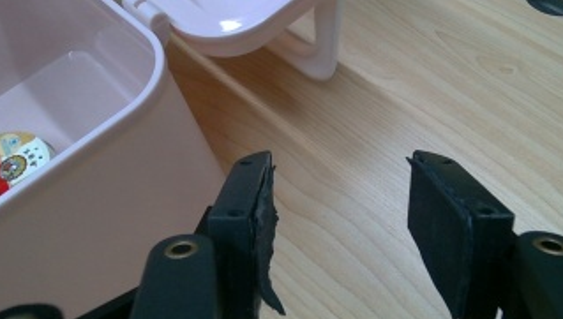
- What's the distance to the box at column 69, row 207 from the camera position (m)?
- Maybe 0.144m.
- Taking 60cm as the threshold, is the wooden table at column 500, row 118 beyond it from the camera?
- no
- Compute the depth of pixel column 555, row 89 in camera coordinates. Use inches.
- Its depth is about 10.2in.
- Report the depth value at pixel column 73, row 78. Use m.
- I'd estimate 0.312m.
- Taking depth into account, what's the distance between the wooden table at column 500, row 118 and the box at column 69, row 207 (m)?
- About 0.258m, straight-line.
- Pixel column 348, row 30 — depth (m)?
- Pixel column 348, row 30 sits about 0.310m away.
